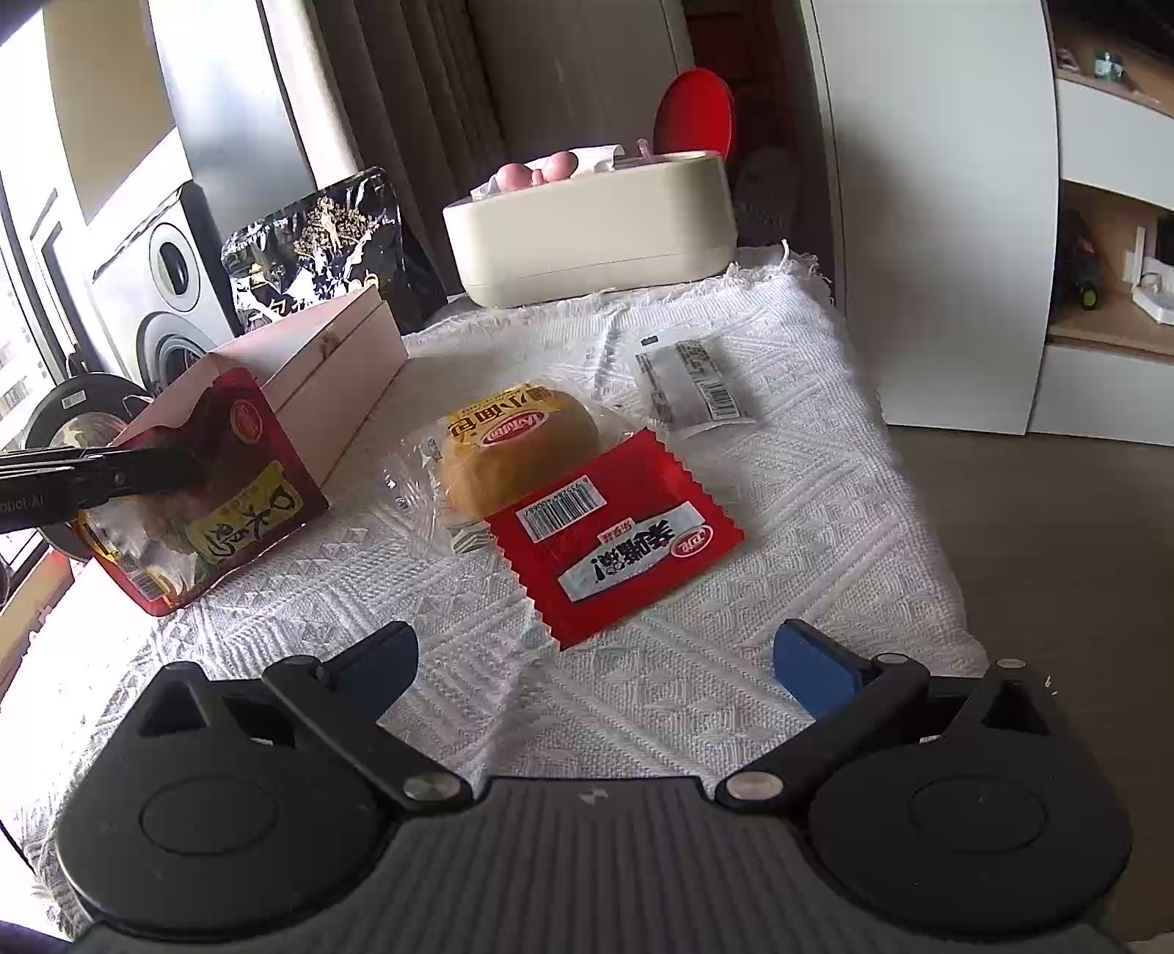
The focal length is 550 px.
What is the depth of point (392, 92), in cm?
49.9
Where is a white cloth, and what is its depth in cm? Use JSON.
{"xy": [674, 690], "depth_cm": 14.8}
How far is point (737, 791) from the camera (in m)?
0.057
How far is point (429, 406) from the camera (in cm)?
32.9
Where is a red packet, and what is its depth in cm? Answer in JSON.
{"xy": [596, 544], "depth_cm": 18.9}
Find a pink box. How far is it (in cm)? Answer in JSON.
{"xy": [323, 362], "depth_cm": 29.6}
